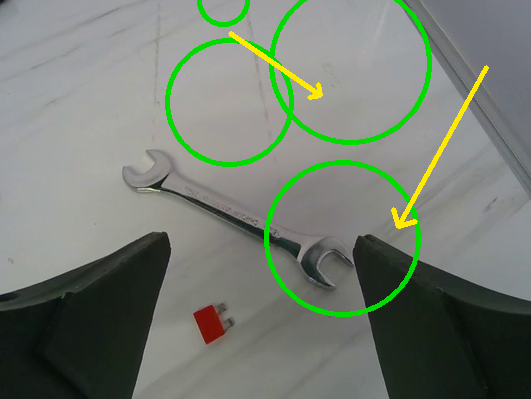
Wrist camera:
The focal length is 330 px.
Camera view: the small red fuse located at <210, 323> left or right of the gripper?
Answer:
Left
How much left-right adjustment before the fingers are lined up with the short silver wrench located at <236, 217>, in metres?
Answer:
Left 0.015 meters
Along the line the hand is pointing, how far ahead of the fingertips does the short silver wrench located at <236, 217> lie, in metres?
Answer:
0.051 meters
